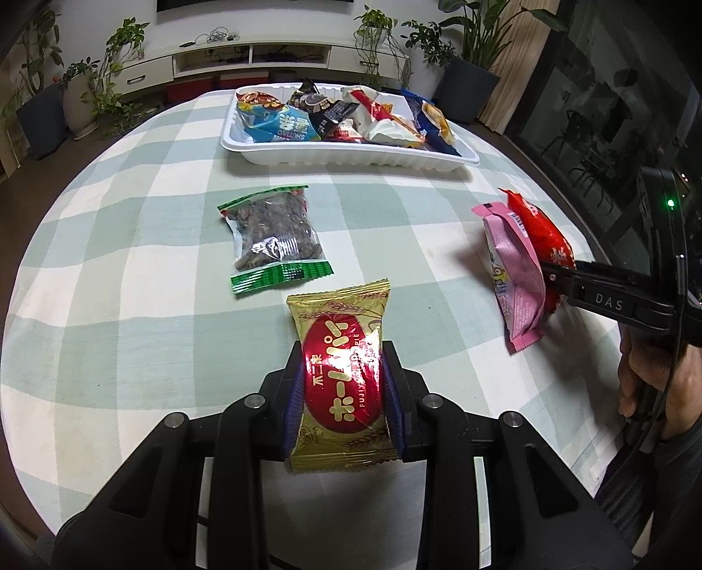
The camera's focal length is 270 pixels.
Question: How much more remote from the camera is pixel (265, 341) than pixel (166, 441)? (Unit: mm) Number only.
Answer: 101

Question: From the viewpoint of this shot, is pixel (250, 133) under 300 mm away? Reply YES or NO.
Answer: YES

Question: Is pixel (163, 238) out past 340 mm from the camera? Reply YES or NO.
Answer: NO

